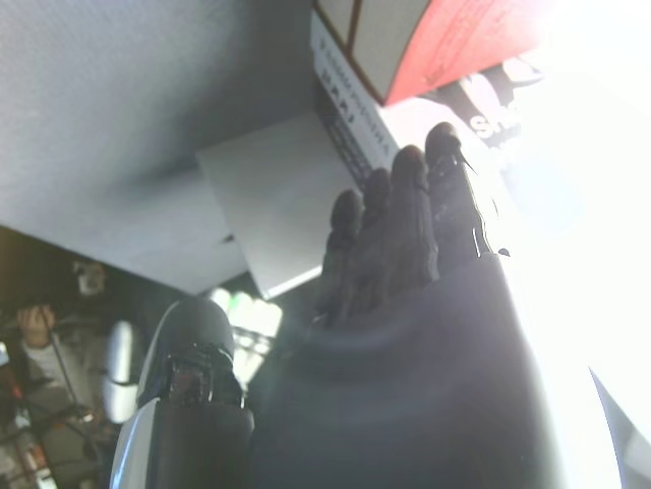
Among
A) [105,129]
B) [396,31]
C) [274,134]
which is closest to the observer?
[396,31]

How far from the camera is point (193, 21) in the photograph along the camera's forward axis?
22.5 centimetres

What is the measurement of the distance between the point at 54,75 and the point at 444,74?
10.18 inches

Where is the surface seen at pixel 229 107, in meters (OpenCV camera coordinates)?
(-0.113, -0.145, 0.318)

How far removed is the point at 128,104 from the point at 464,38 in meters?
0.250

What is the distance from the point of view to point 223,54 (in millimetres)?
261

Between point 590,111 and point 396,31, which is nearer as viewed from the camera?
point 396,31

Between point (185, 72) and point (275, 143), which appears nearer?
point (185, 72)

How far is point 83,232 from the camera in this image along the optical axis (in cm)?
38.8

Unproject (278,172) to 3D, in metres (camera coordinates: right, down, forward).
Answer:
(-0.074, -0.093, 0.355)

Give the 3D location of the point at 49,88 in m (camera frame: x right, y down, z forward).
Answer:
(-0.198, -0.114, 0.216)

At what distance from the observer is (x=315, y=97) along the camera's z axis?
1.195 ft

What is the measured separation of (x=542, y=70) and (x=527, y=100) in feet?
0.126

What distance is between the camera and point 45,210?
1.052 feet

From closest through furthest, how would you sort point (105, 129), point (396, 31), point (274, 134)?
point (396, 31)
point (105, 129)
point (274, 134)

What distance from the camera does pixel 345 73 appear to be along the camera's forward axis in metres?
0.262

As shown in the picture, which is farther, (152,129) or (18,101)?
(152,129)

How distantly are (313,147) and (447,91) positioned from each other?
0.163 m

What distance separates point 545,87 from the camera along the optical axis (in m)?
0.273

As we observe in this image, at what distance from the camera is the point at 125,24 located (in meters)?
0.205

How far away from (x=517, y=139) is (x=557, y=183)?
45mm

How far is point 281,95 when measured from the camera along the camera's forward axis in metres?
0.339

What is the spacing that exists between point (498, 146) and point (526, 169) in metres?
0.026
